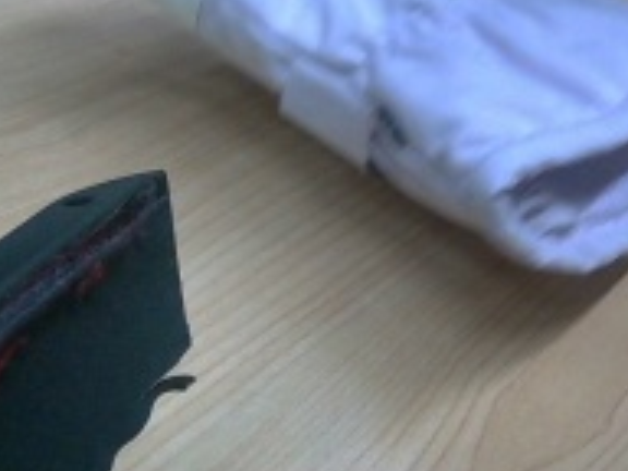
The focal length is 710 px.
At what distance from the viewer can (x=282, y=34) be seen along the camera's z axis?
18.1cm

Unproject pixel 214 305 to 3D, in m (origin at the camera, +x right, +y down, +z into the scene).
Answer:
(-0.023, 0.017, 0.185)

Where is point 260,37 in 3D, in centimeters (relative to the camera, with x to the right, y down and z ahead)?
(-1.3, -5.1, 18.4)

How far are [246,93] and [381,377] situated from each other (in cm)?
14.2

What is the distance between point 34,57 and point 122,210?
244 millimetres

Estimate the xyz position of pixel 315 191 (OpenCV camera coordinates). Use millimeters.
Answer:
(1, -14, 218)

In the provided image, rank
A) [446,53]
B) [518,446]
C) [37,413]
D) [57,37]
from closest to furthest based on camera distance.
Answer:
[37,413] → [518,446] → [446,53] → [57,37]

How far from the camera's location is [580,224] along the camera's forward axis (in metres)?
0.159

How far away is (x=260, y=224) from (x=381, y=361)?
0.202 feet

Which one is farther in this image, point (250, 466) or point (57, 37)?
point (57, 37)

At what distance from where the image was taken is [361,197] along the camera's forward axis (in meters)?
0.214

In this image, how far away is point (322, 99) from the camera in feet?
0.586

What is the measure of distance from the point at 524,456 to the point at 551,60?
0.090 meters

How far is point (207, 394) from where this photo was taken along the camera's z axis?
0.164 m

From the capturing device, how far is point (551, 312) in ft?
0.562

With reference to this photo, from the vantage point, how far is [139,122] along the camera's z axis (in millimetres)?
257

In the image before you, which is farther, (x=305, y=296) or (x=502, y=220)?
(x=305, y=296)

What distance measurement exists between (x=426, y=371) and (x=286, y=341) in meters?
0.034

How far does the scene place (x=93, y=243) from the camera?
7.8 cm

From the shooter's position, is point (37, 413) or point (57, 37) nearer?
point (37, 413)

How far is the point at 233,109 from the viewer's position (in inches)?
10.23

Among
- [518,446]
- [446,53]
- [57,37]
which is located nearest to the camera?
[518,446]
